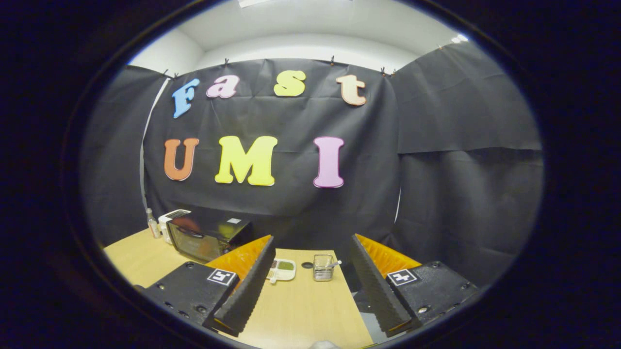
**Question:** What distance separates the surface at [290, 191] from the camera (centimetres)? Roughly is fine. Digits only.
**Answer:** 81

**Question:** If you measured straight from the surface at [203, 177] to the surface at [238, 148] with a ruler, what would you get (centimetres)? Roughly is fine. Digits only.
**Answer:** 30

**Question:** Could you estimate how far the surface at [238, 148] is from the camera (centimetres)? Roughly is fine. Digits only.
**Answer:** 81

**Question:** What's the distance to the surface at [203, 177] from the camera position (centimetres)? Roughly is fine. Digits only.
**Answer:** 76

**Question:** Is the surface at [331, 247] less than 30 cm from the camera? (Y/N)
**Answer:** N

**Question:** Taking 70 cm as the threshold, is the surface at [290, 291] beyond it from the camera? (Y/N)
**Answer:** N

